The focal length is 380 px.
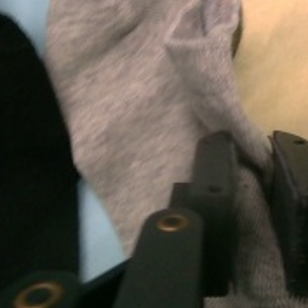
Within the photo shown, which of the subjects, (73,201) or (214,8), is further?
(73,201)

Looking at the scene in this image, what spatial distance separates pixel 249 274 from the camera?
87mm

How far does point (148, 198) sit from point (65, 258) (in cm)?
3.4

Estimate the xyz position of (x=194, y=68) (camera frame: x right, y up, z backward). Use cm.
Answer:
(0.9, 2.0, -8.6)

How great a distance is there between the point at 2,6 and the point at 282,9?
0.09m

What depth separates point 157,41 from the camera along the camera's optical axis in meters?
0.12

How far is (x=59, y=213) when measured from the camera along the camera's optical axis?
124mm

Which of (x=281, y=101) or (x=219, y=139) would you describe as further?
(x=281, y=101)

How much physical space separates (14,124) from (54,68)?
2.1cm

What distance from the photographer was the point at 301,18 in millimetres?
119

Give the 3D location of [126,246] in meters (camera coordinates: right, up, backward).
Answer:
(-0.008, -0.030, -0.128)

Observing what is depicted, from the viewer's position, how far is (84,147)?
0.12m

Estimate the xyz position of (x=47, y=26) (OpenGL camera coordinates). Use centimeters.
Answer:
(-3.2, 3.9, -12.0)

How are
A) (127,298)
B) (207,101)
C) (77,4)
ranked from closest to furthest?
(127,298) → (207,101) → (77,4)

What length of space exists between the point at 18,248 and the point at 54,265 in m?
0.01

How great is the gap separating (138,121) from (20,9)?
0.06 metres

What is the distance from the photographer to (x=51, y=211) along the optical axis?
12.2 cm

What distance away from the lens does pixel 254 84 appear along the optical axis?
121 mm

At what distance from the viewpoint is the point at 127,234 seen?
0.13 metres

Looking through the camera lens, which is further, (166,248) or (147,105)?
(147,105)

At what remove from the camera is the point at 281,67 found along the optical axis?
12.1cm

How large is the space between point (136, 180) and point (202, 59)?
0.171ft

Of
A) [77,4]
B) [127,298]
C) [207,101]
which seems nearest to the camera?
[127,298]
